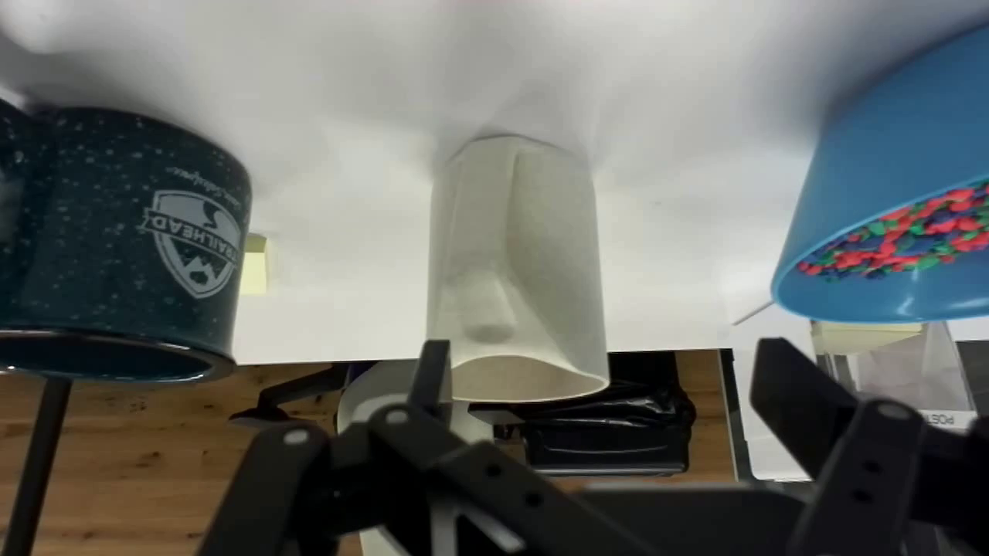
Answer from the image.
the cream mug tip-to-tip length = 0.128 m
the cream mug span across = 0.072 m
